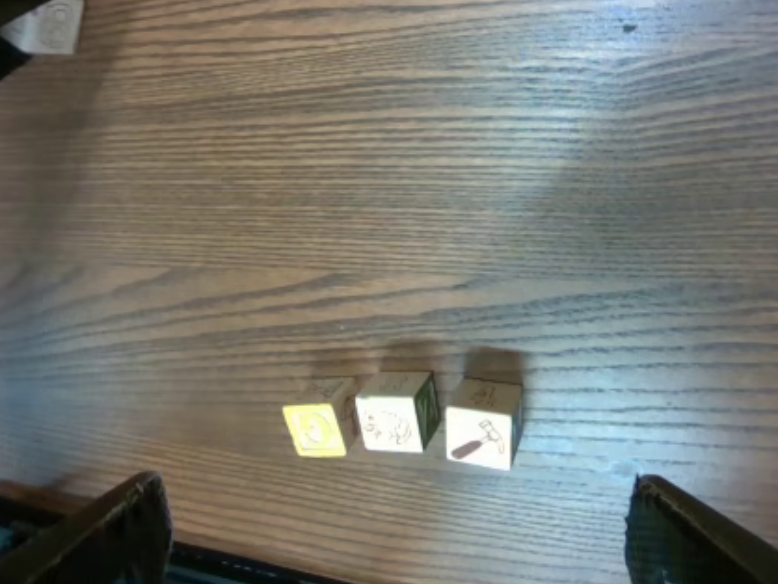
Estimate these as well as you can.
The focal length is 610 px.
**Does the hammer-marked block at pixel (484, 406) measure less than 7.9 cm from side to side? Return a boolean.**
True

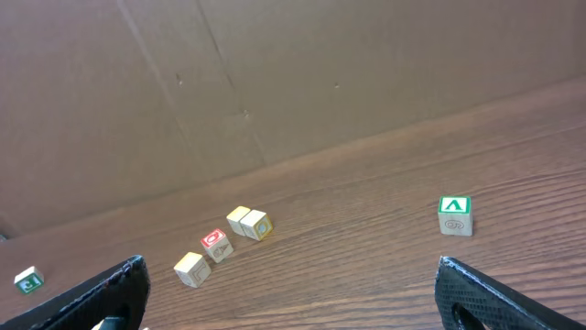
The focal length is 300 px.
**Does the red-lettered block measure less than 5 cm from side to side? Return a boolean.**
True

